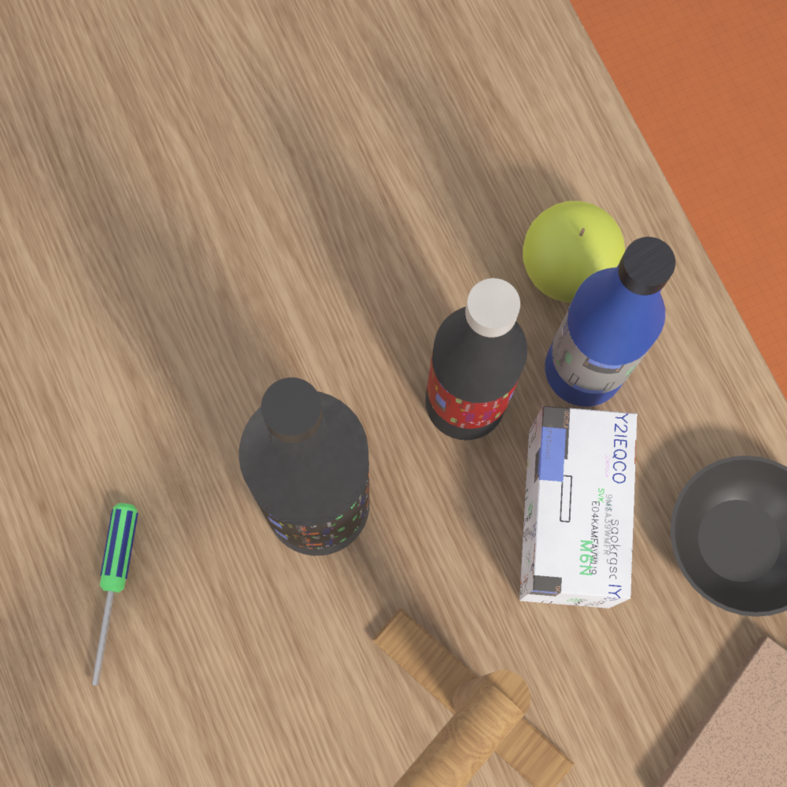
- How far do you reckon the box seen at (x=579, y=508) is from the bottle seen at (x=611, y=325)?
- In the real scene, the box seen at (x=579, y=508) and the bottle seen at (x=611, y=325) are separated by 13.1 cm, point to point.
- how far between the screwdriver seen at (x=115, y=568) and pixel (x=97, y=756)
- Going straight from the screwdriver seen at (x=115, y=568) to pixel (x=97, y=756) covers 12.9 cm.
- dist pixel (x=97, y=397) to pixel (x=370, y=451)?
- distance from pixel (x=97, y=397) to pixel (x=370, y=451) is roughly 20.7 cm
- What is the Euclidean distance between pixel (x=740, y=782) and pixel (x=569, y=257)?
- From pixel (x=740, y=782) to pixel (x=569, y=257) it is 37.9 cm.
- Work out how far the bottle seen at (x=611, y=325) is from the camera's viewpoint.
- The range from the camera to the bottle seen at (x=611, y=325) is 78.5 cm.
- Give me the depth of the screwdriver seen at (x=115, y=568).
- Seen from the camera, the screwdriver seen at (x=115, y=568) lies at a depth of 88.9 cm.
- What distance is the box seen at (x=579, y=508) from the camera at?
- The box seen at (x=579, y=508) lies at roughly 84.1 cm from the camera.
